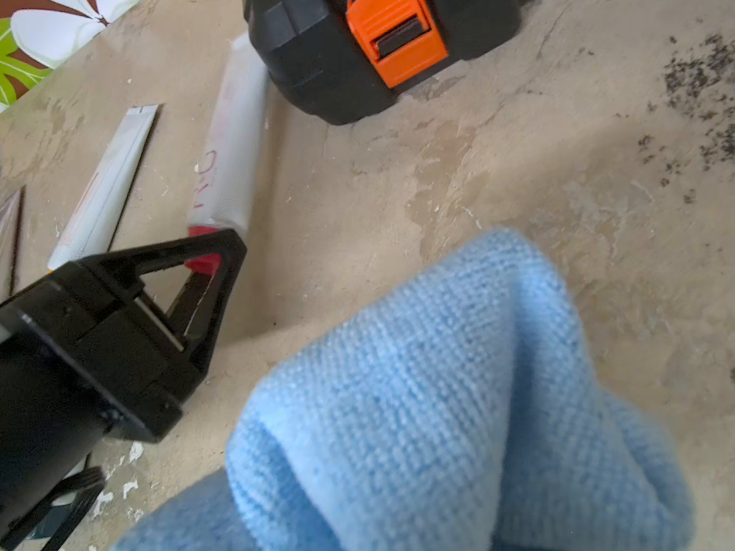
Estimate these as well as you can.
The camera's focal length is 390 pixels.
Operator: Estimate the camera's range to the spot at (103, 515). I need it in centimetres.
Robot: ~29.7 centimeters
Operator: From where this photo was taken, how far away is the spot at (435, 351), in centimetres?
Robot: ~7.0 centimeters
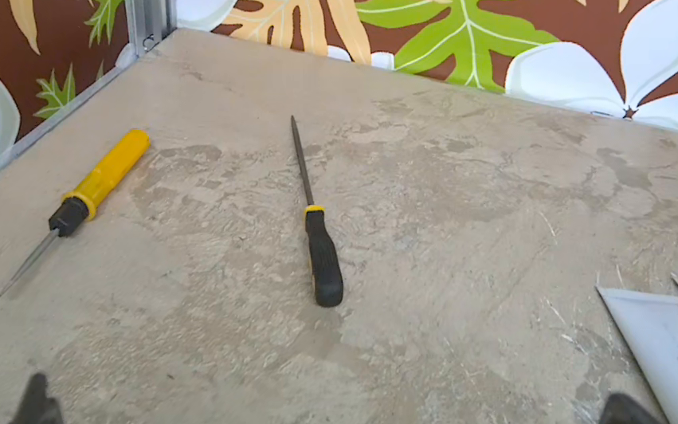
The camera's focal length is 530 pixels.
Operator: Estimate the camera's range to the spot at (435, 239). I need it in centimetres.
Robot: ~32.8 centimeters
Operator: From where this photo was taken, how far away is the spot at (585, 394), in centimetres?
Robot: ~26.5 centimeters
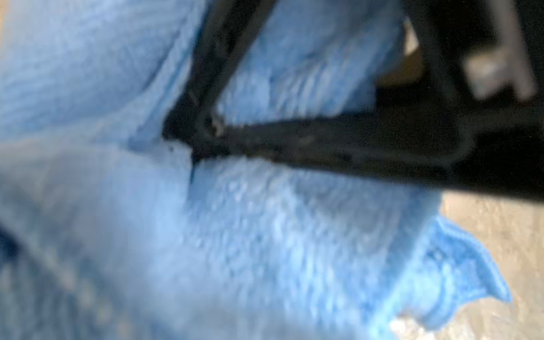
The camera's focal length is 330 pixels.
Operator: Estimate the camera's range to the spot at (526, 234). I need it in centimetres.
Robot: ~14.6 centimeters
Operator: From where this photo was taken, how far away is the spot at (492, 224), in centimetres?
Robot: ~14.4 centimeters
